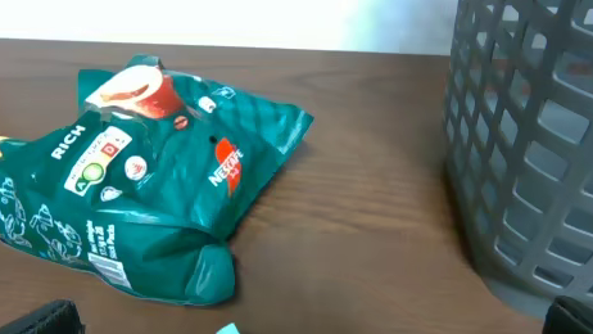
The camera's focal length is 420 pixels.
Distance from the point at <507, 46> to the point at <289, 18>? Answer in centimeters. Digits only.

41.0

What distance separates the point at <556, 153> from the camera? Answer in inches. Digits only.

7.6

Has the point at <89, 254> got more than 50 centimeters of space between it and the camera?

no

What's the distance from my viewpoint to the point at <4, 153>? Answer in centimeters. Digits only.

26.0

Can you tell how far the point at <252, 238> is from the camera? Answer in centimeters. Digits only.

31.7

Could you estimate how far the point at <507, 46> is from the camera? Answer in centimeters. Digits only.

22.4

